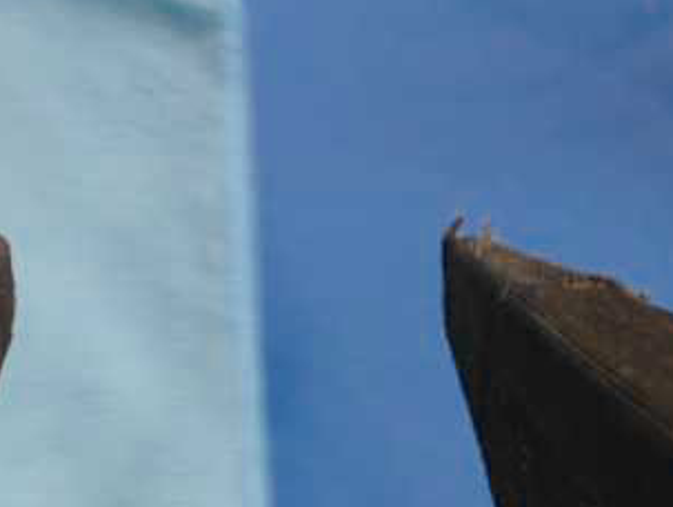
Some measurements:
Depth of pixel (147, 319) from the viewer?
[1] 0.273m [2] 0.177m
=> [1] 0.273m
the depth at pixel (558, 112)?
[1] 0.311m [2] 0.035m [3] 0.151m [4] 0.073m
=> [1] 0.311m
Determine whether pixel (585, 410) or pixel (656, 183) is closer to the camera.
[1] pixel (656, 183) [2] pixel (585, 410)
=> [2] pixel (585, 410)
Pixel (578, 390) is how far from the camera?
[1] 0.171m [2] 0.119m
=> [2] 0.119m
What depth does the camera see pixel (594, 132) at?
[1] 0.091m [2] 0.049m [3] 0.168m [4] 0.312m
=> [4] 0.312m
